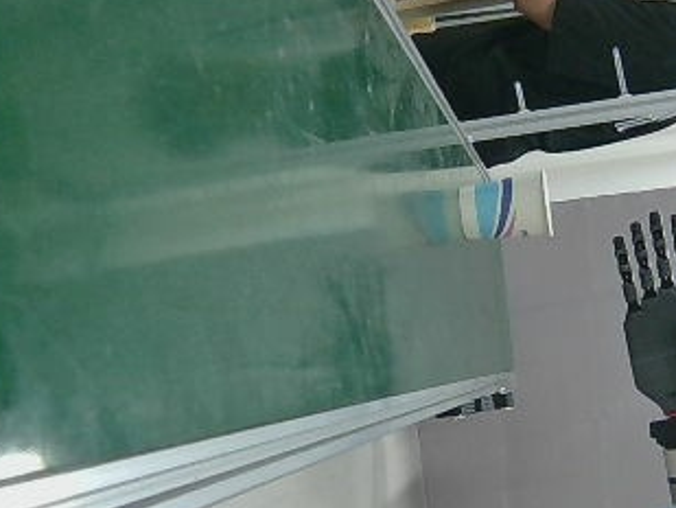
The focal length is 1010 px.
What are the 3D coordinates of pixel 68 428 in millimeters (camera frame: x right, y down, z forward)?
(-55, 36, 210)

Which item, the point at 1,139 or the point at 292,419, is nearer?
the point at 1,139

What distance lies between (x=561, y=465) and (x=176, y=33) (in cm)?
141.5

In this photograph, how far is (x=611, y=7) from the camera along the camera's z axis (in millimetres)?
1779

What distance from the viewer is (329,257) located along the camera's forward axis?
17.37 inches

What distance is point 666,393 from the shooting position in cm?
124.0

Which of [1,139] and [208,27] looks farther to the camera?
[208,27]

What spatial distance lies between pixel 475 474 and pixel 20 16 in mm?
1505

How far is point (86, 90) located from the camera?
0.24 m

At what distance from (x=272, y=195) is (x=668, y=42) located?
1.54 metres

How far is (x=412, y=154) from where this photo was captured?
2.400 feet

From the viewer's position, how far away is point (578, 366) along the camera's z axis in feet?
5.22

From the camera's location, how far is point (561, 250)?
1.61 meters

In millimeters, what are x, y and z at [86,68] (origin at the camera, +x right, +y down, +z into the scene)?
(-57, -42, 240)

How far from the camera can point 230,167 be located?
32.8cm

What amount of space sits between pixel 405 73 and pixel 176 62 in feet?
1.51

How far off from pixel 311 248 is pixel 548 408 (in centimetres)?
126.4

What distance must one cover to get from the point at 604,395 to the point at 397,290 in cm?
107.4

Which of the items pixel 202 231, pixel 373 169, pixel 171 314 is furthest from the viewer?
pixel 373 169

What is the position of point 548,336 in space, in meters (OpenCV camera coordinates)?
(0.340, 0.132, 1.608)

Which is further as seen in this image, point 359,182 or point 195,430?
point 359,182

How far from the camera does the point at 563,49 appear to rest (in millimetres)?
1766

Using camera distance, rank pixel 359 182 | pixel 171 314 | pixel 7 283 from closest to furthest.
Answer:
1. pixel 7 283
2. pixel 171 314
3. pixel 359 182
